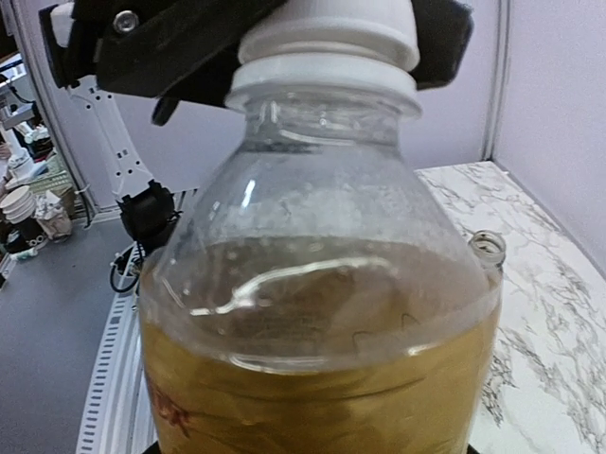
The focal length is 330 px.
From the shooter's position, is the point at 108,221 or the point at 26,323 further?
the point at 108,221

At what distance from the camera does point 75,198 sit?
0.721m

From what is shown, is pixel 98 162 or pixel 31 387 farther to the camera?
pixel 98 162

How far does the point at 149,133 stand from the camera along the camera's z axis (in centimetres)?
65.0

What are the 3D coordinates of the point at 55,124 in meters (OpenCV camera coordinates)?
(-0.532, -0.222, 0.568)

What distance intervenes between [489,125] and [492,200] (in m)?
0.246

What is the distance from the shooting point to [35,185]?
0.776 m

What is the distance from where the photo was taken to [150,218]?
46.8 centimetres

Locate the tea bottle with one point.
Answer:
(322, 323)

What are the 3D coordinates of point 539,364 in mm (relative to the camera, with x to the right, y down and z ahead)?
(313, 180, 310)

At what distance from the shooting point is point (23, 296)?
0.509 metres

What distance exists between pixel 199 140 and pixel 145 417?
55.3 centimetres

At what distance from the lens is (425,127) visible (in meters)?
0.691

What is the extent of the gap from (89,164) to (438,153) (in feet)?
2.748

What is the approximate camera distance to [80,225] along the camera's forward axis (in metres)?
0.687

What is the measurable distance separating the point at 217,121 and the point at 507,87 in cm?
68.0

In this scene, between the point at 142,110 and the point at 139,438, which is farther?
the point at 142,110

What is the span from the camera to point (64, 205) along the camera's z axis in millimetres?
668
